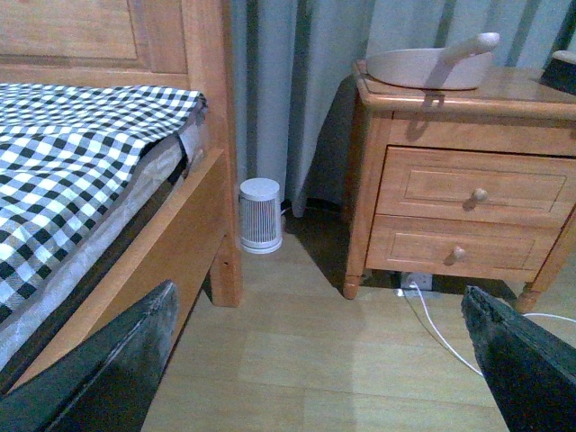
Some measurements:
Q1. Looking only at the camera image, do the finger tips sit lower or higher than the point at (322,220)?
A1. Lower.

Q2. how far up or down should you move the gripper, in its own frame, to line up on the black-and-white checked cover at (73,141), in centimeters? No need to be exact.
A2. 4 cm down.

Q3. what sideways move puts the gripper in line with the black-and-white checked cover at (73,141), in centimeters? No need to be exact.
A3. 23 cm left.

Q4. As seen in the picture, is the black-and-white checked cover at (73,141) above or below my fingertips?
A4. Above.

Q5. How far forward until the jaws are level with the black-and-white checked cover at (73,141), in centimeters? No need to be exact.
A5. ~28 cm.

